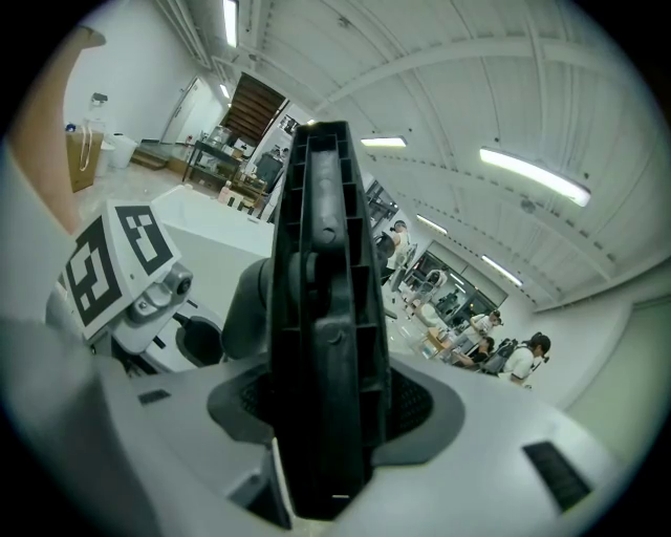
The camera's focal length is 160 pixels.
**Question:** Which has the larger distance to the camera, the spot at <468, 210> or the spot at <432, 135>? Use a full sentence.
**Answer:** Comparing how far the spot at <468, 210> and the spot at <432, 135> are from the camera, the farther is the spot at <468, 210>.

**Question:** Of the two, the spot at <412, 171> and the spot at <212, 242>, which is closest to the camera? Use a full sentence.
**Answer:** Out of the spot at <412, 171> and the spot at <212, 242>, closest to the camera is the spot at <212, 242>.

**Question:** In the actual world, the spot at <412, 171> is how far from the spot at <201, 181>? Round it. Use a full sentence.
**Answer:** Going straight from the spot at <412, 171> to the spot at <201, 181> covers 4.5 m.

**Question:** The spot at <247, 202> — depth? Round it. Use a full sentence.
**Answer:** The spot at <247, 202> has a depth from the camera of 3.1 m.

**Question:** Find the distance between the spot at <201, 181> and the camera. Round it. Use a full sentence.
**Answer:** The image puts the spot at <201, 181> at a depth of 2.5 m.

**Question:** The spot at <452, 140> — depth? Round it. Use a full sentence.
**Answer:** Seen from the camera, the spot at <452, 140> lies at a depth of 1.5 m.

